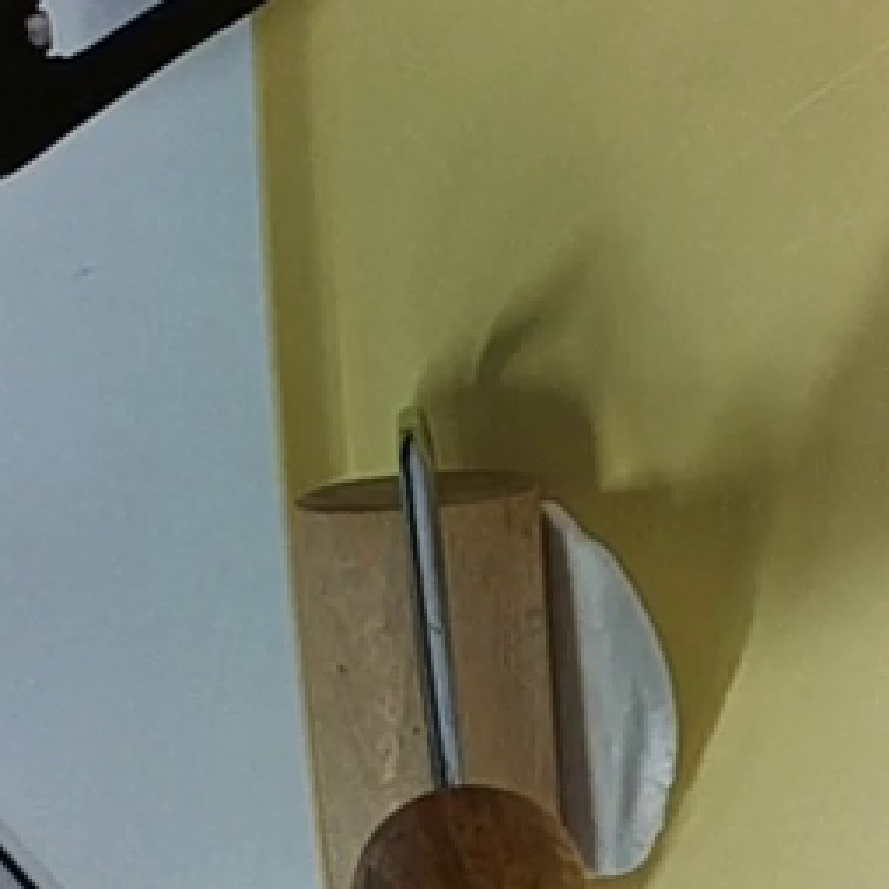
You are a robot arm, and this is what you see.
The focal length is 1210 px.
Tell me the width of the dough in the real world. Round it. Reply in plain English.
The dough: about 2 cm.

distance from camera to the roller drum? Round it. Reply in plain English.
Looks like 18 cm.

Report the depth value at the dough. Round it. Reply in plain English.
Its depth is about 18 cm.

